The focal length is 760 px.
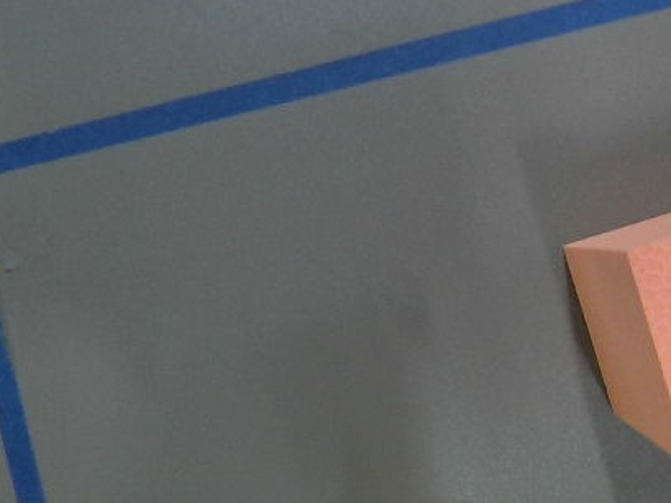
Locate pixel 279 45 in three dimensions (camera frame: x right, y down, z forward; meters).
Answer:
(-0.019, -0.070, 0.257)

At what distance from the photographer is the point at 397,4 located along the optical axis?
25.6cm

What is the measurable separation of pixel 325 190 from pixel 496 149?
59 mm

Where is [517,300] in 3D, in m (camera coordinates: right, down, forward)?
(0.062, 0.017, 0.258)

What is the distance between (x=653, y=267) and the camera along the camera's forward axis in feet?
0.64

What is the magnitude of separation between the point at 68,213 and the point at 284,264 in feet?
0.25

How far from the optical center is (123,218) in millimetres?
259

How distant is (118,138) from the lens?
0.26m

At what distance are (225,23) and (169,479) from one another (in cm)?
15.7

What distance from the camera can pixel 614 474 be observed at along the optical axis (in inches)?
10.17

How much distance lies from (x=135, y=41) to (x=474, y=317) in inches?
5.86

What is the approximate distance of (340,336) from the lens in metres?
0.26

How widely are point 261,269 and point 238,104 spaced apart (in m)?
0.06

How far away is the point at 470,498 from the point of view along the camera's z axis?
0.26m

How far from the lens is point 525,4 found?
0.26 metres

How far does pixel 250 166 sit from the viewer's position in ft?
0.85

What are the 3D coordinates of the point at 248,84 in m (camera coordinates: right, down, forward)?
(-0.030, -0.057, 0.257)

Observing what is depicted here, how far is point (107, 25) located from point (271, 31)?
5.6cm
